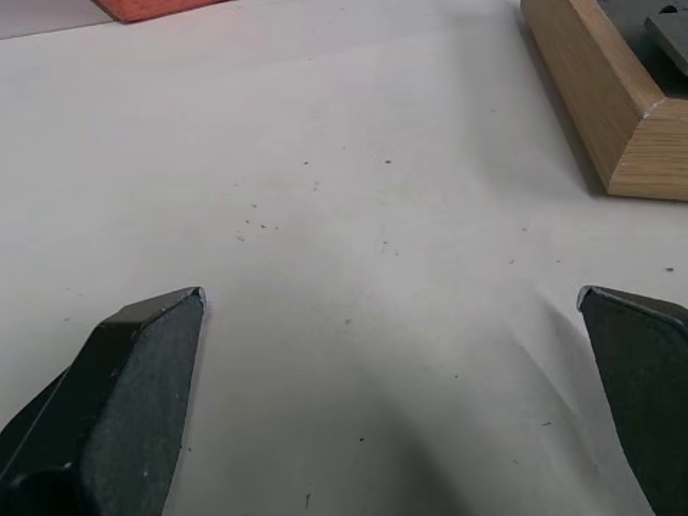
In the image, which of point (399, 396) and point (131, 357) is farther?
point (399, 396)

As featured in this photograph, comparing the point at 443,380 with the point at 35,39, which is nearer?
the point at 443,380

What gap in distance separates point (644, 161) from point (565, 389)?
66 millimetres

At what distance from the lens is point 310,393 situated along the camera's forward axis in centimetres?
10.3

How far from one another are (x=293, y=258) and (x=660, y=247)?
89 millimetres

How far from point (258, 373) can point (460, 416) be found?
0.038 metres

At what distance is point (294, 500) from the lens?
0.291ft

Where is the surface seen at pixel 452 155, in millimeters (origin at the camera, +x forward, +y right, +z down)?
(160, 30, -29)

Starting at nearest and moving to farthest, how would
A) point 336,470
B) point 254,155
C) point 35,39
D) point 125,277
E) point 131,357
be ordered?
1. point 131,357
2. point 336,470
3. point 125,277
4. point 254,155
5. point 35,39

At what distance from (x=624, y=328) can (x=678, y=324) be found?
0.011 meters

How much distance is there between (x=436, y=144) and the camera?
0.538ft

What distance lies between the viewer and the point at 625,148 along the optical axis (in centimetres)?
13.5

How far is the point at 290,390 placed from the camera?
0.103m

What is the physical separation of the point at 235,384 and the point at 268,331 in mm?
13

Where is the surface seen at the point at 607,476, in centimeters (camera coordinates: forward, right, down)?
(9.4, 4.5, 3.7)

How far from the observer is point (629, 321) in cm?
8.5

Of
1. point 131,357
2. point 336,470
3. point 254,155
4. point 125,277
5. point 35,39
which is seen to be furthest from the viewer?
point 35,39

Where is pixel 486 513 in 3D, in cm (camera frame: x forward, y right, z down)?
(8.9, 2.3, 4.1)

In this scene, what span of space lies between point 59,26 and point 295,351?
17.2 centimetres

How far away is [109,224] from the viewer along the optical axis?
0.132 metres

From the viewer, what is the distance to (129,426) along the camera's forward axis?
0.225ft

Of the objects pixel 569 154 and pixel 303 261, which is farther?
pixel 569 154

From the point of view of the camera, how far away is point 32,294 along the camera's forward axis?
116mm
